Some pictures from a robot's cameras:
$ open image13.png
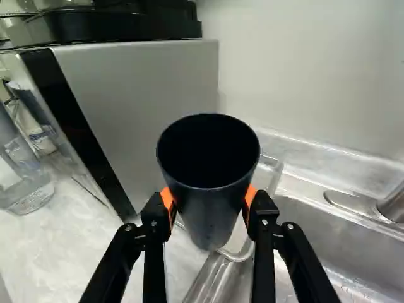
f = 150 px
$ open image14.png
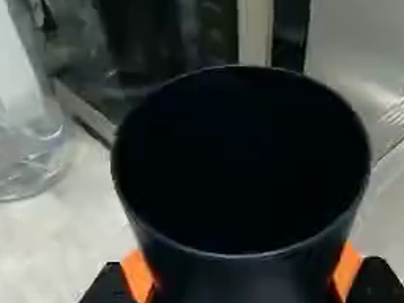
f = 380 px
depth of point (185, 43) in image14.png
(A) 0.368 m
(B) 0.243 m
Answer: (B)
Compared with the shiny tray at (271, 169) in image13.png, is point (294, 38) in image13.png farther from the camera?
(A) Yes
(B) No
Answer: (B)
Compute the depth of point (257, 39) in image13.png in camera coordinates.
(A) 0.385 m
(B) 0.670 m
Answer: (A)
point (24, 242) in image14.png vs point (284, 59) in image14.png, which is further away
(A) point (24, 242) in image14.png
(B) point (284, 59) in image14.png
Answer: (A)
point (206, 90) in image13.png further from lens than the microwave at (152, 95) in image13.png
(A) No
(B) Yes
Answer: (B)
